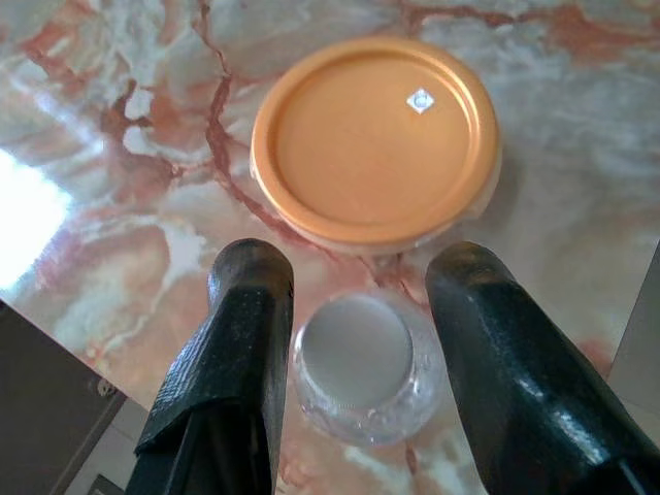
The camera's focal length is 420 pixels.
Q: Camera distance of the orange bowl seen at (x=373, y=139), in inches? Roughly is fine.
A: 9 inches
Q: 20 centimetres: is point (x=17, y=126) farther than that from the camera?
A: Yes
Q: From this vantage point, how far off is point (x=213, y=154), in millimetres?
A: 294 millimetres
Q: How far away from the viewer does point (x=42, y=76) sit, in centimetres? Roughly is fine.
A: 35 centimetres
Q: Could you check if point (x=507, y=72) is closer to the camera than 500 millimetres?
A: Yes
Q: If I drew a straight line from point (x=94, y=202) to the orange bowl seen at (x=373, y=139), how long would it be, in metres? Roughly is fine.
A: 0.21 metres
